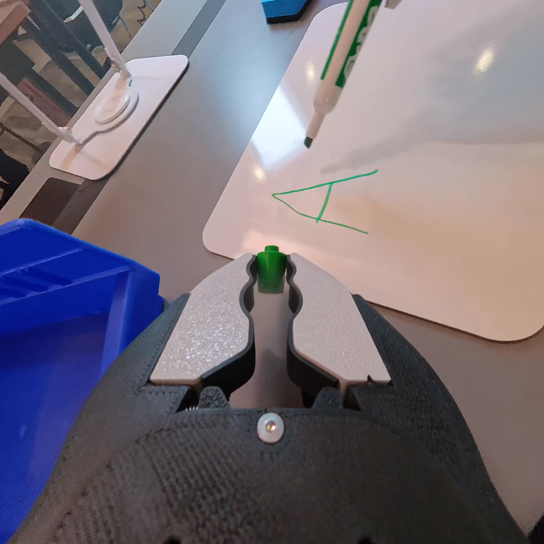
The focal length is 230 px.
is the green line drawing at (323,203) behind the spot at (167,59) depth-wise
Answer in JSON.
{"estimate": false}
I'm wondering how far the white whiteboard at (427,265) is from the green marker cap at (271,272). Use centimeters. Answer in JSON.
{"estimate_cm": 9.8}
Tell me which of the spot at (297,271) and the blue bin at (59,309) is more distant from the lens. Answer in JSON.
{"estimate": "blue bin at (59,309)"}
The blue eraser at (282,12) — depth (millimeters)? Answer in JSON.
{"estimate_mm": 279}
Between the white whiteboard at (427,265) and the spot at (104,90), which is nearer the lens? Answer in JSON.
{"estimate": "white whiteboard at (427,265)"}
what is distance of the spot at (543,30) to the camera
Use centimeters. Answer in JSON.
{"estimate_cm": 17.2}
